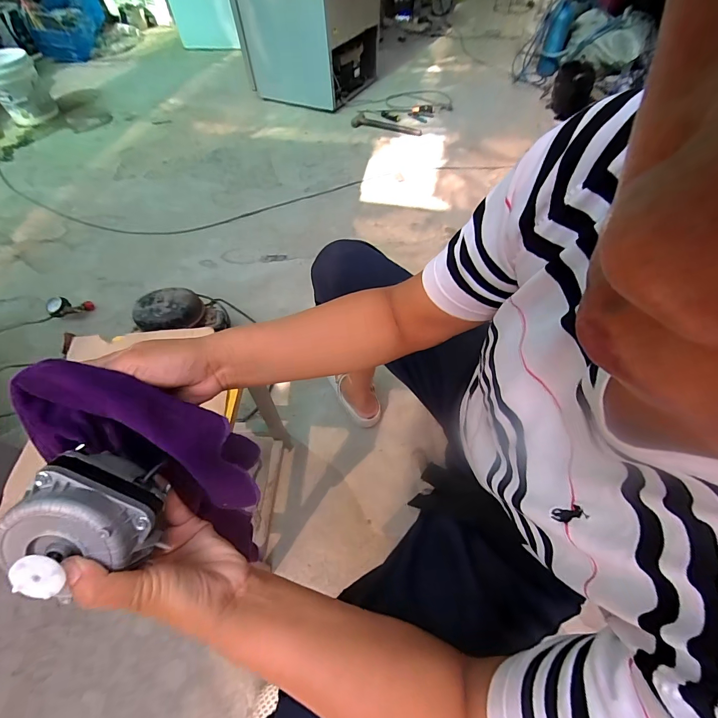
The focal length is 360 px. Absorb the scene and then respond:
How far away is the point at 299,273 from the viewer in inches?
51.47

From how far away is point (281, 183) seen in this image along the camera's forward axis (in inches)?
63.51

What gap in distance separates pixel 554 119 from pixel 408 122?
2.382 ft

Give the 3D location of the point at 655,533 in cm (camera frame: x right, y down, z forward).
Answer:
(15.4, 9.1, 18.7)

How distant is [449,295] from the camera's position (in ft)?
1.09

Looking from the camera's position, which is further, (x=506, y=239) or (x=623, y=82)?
(x=623, y=82)

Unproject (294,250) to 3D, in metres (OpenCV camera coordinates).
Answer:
(-0.244, -0.412, 1.363)

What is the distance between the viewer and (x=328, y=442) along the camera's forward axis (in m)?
0.94

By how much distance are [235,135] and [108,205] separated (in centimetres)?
76.7

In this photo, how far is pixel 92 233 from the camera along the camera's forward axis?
1.40 m

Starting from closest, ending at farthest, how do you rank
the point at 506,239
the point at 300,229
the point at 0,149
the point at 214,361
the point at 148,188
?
the point at 506,239
the point at 214,361
the point at 300,229
the point at 148,188
the point at 0,149

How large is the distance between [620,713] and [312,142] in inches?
80.68

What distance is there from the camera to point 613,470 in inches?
8.59

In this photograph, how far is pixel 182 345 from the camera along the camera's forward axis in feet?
1.03

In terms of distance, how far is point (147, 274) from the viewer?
130.9 cm

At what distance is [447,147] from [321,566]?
1.76m

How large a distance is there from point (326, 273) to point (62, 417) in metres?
0.44

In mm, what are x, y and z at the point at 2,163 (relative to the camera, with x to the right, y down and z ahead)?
(-1683, -920, 1694)

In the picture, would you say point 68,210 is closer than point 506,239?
No

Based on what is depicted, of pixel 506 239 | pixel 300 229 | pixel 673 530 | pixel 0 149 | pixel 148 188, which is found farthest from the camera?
pixel 0 149

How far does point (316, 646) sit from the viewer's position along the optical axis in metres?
0.26

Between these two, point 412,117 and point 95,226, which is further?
point 412,117

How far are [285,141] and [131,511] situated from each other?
1.99m
